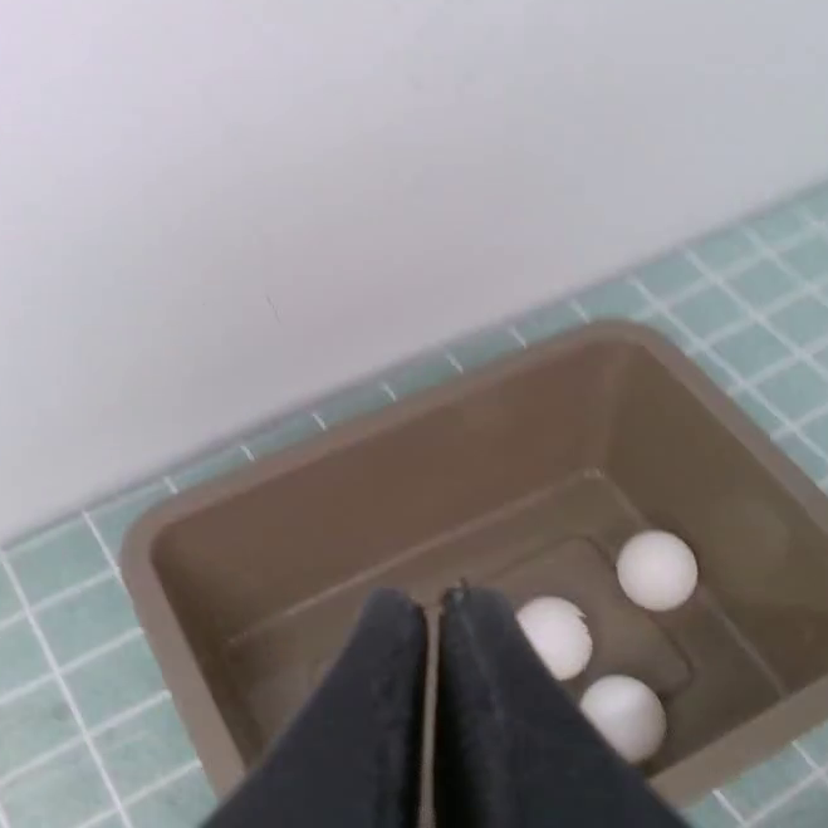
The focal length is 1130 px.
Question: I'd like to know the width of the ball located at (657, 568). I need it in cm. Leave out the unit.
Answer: 4.1

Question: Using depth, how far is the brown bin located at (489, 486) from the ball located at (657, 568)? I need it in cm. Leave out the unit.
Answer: 10.0

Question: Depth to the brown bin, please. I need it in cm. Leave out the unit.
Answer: 62.4

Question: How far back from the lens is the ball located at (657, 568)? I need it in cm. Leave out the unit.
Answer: 59.0

